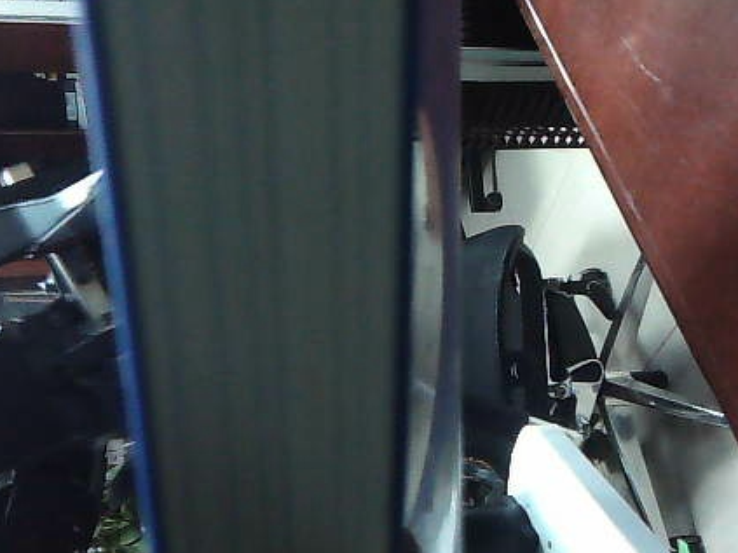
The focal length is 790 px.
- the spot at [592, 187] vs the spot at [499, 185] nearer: The spot at [592, 187].
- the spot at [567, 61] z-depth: 456 mm.
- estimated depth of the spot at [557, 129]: 615 mm.
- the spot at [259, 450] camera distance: 66 mm.
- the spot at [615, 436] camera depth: 1622 mm.
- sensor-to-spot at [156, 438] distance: 64 mm.
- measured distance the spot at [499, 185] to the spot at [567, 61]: 1899 mm.
